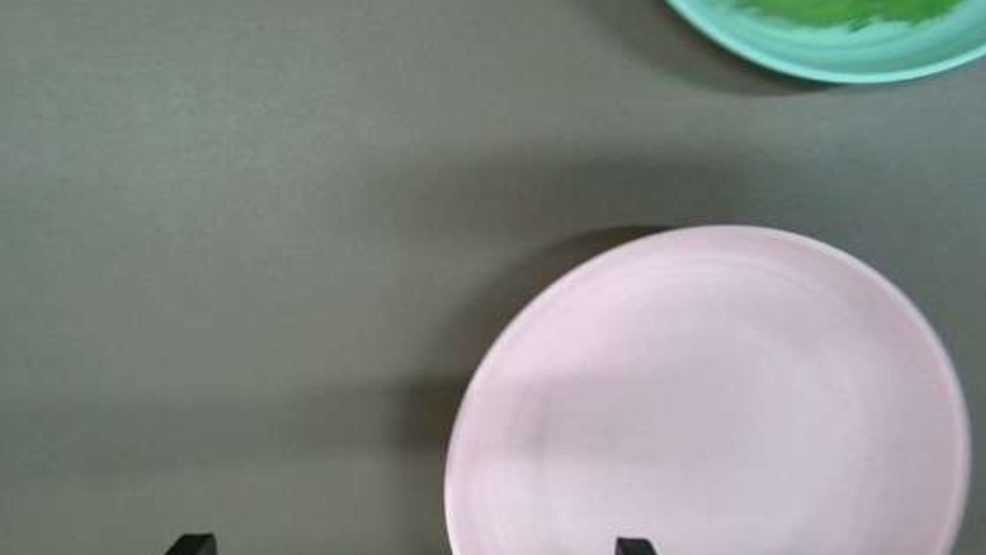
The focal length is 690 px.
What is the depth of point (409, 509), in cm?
28.5
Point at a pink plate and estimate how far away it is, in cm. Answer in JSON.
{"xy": [709, 455], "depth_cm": 28.1}
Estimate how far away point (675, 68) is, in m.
0.25
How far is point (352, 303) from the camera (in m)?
0.27
